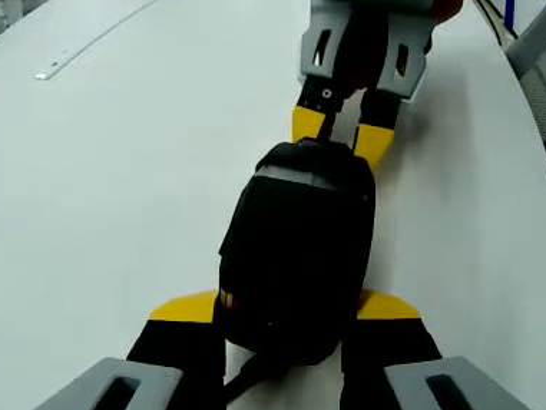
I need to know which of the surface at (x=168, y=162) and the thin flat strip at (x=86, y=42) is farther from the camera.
The thin flat strip at (x=86, y=42)
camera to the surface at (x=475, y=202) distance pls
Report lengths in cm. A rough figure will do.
Around 19cm
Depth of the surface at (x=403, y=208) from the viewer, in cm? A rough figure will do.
Around 19cm
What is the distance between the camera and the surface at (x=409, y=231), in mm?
Around 180mm
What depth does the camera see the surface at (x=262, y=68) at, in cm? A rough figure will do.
Around 28cm
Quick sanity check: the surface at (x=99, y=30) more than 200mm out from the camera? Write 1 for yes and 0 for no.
1
